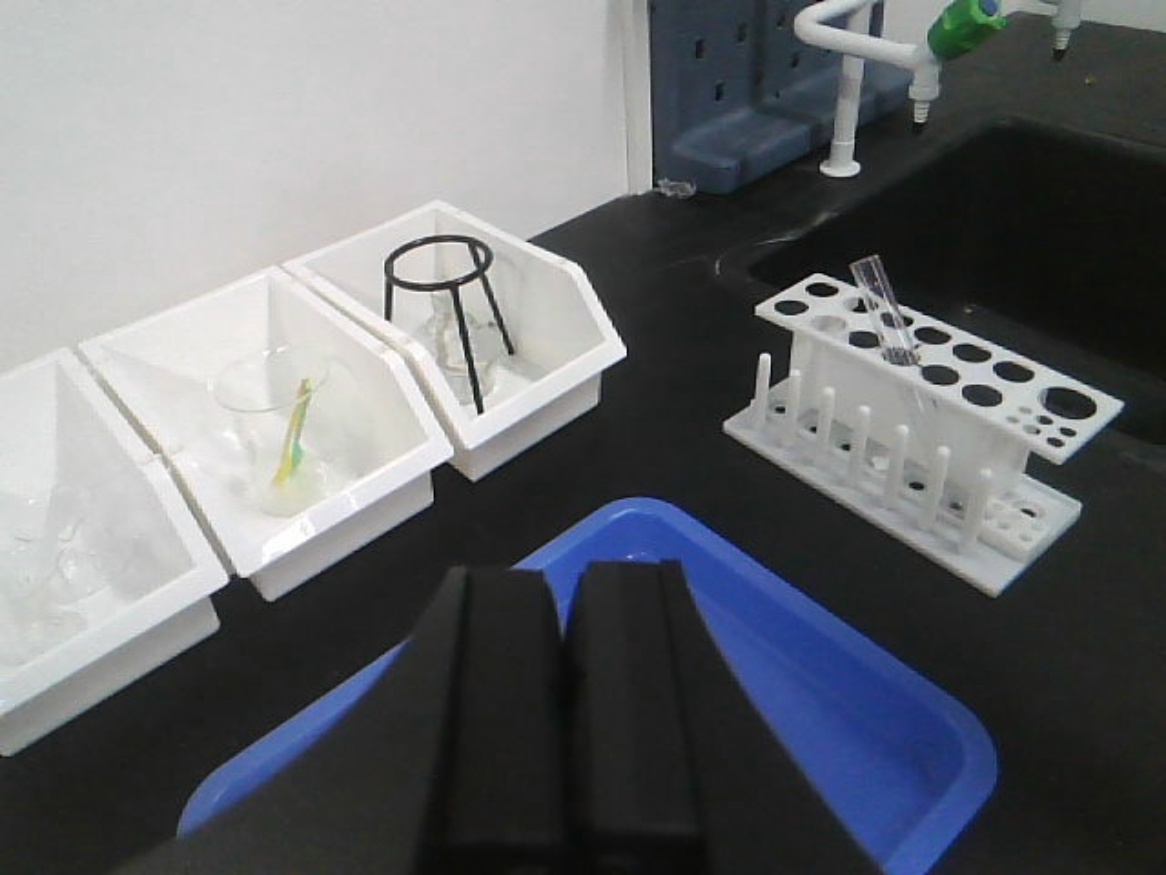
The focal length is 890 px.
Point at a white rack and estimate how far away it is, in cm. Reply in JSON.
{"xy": [920, 445], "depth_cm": 58.0}
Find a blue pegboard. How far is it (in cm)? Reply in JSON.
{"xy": [742, 95], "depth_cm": 104.4}
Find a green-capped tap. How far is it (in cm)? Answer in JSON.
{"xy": [953, 41], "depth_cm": 72.4}
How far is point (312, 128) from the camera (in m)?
0.748
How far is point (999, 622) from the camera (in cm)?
53.0
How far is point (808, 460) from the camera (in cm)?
64.2
